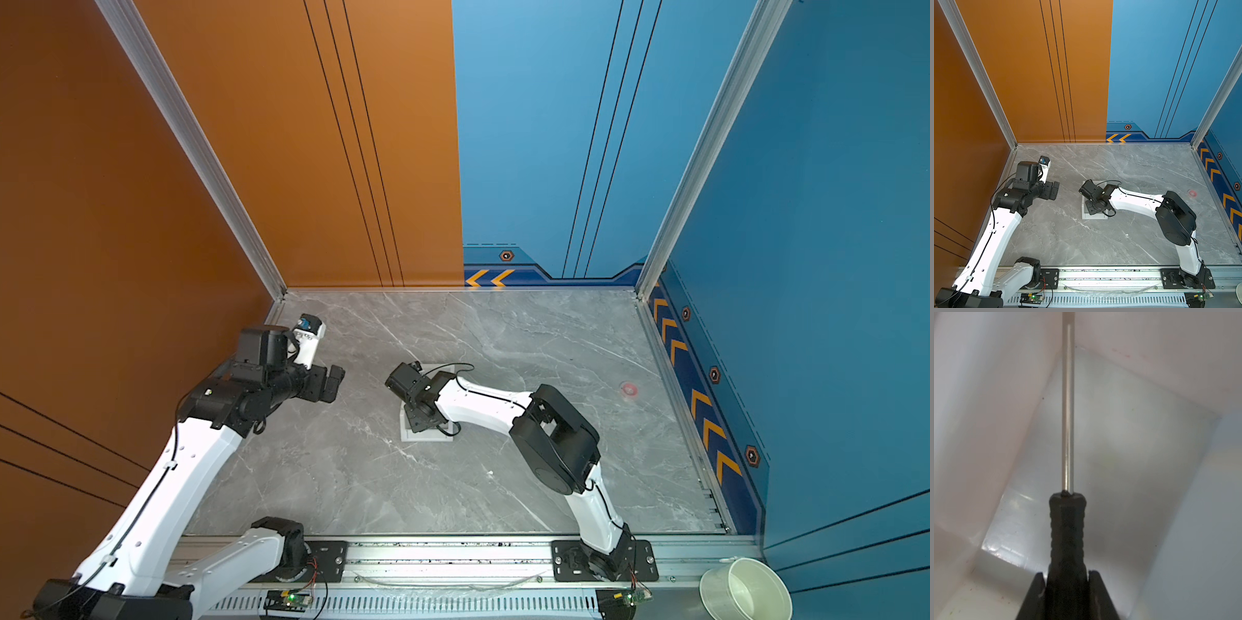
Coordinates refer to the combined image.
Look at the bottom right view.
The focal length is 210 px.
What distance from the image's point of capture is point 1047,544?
0.126 meters

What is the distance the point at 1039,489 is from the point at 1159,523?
7.6 cm

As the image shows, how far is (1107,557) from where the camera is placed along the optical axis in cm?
13.0

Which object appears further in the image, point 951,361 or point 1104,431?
point 1104,431

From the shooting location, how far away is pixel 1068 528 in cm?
8.6

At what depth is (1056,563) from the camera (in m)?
0.084

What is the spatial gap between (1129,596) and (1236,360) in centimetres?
12.7

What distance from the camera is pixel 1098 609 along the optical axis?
2.80 inches

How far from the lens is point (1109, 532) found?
12.9 cm

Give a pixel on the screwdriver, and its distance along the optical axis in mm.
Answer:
(1066, 534), 85 mm

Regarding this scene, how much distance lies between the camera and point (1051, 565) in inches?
3.36

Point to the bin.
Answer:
(958,445)

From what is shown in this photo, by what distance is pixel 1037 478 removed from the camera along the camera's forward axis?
0.123 m

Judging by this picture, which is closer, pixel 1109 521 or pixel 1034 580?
pixel 1034 580

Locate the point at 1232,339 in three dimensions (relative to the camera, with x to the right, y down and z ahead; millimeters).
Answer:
(53, -43, 81)

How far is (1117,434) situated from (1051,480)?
4.8 cm

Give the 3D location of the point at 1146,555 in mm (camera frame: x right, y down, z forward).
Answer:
(36, 52, 131)

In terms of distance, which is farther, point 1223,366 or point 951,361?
point 1223,366

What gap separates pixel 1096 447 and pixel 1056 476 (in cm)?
2.9
